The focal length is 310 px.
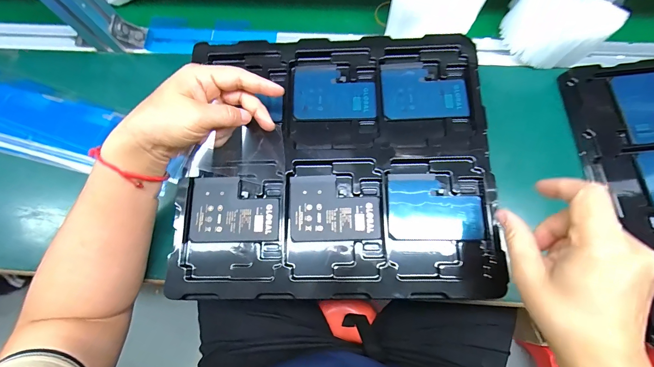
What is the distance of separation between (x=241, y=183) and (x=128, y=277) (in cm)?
14.9

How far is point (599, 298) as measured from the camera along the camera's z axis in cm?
19.0

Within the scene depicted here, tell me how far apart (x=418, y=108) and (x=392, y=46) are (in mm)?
77

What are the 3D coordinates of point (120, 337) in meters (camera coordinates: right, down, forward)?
(-0.219, 0.163, 0.329)

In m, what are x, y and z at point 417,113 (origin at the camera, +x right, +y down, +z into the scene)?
(0.097, -0.075, 0.333)

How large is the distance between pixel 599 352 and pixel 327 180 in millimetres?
237

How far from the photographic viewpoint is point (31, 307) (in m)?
0.287

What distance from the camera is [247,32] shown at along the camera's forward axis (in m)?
0.427

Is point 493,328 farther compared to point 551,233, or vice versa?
point 493,328

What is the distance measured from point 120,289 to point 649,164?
0.600 m

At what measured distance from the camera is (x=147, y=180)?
294 millimetres

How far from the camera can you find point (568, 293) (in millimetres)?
200

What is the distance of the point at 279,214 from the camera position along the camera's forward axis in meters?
0.314

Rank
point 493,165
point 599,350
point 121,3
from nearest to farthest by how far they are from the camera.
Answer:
1. point 599,350
2. point 493,165
3. point 121,3

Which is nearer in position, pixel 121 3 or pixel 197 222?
pixel 197 222

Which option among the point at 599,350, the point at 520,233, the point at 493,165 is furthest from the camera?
the point at 493,165

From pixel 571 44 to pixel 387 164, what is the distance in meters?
0.266

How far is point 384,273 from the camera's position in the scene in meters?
0.288

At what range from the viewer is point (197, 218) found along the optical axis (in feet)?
1.031

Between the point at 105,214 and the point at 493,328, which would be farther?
the point at 493,328

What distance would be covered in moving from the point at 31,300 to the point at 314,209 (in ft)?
0.902

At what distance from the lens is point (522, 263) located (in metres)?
0.229

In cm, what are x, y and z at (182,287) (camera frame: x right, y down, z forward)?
(-13.5, 9.8, 29.0)
